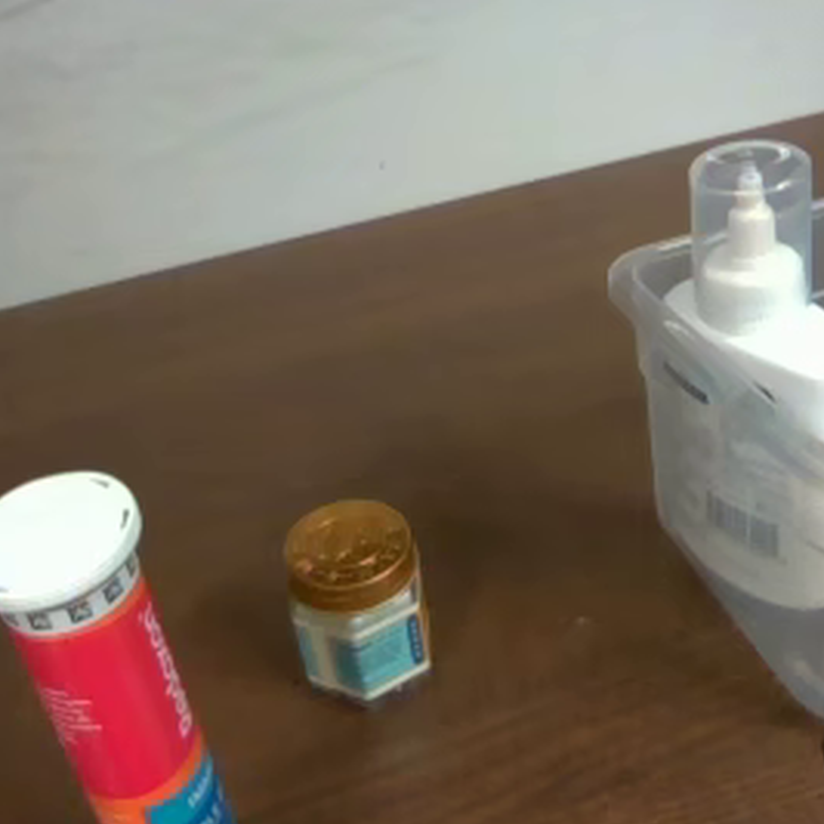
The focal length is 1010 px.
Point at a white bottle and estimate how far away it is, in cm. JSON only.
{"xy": [769, 526], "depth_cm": 26.7}
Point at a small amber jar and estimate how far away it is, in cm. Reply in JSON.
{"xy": [350, 541], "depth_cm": 29.4}
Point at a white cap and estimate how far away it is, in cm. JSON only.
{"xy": [57, 532], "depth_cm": 17.8}
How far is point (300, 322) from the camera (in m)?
0.534
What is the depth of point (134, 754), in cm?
19.3
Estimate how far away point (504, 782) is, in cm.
27.7
